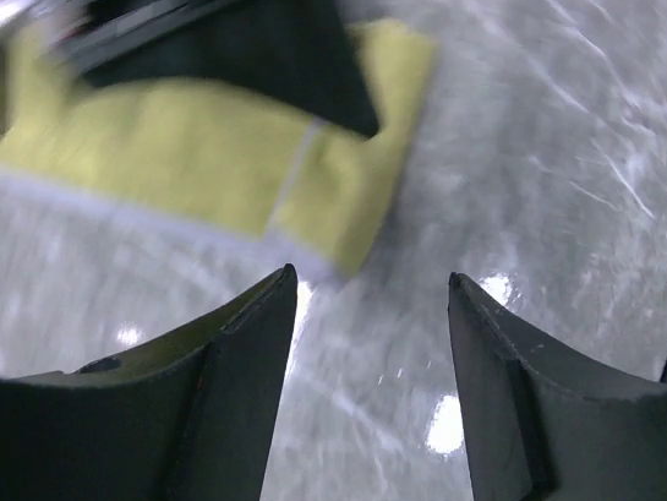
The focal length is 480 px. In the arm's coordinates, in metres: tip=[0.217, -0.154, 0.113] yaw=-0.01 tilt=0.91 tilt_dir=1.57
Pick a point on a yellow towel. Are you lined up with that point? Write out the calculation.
Yellow towel: pixel (216, 154)
Where the gripper would land if it went straight down: (383, 265)
Offset right in the image ≈ -0.089 m
Offset up in the image ≈ 0.056 m
Image right, in the arm's axes = (cos(yaw), sin(yaw)) = (cos(-0.01), sin(-0.01)) = (1.000, -0.010)
Image up, in the arm's axes = (-sin(yaw), cos(yaw)) = (0.010, 1.000)
Move = offset right * image right + offset up * image up = -0.089 * (1.000, -0.010) + 0.056 * (0.010, 1.000) = (-0.088, 0.057) m
Target = tip + move = (0.217, -0.154) + (-0.088, 0.057) = (0.129, -0.097) m
Length of the move = sqrt((-0.088)^2 + 0.057^2) = 0.105 m
Lined up (within 0.02 m)? 0.105 >= 0.02, so no
